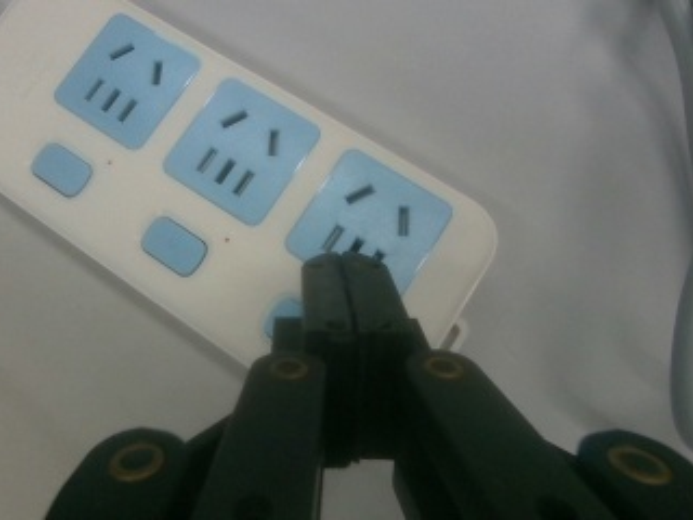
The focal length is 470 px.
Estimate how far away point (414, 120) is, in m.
0.16
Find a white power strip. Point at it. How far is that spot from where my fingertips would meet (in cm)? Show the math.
Where the fingertips would meet: pixel (335, 287), depth ≈ 11.2 cm
White power strip: pixel (189, 172), depth ≈ 13.3 cm
Forward = object depth - fingertip depth = 13.3 - 11.2 = 2.1 cm
Right of the fingertips ≈ -4.0 cm
Down from the fingertips ≈ -3.1 cm
Total distance = √(forward² + right² + down²) = √(2.1² + (-4.0)² + (-3.1)²) = 5.5 cm
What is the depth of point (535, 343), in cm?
14.7
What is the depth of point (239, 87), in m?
0.14
